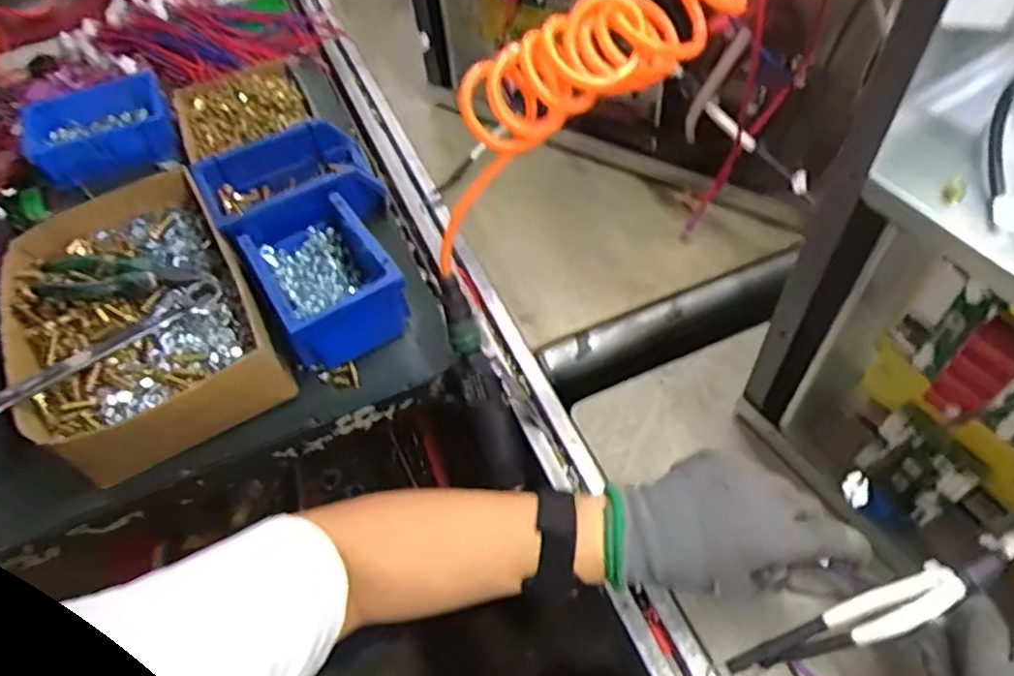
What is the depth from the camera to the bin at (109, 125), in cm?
73.7
